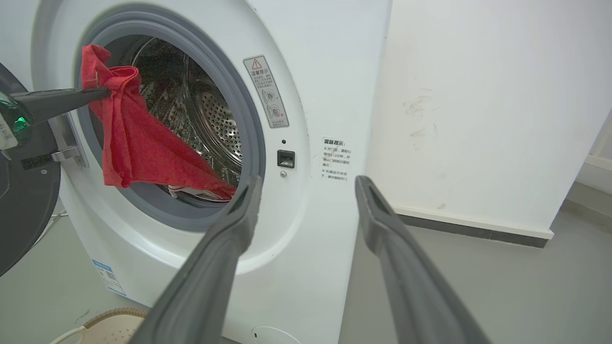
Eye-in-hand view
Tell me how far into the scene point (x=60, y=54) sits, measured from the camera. That's 34.0cm.
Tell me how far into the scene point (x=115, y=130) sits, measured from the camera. That's 28.4cm.
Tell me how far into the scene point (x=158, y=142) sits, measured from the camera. That's 33.3cm.
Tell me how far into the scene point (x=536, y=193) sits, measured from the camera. That's 75.0cm.
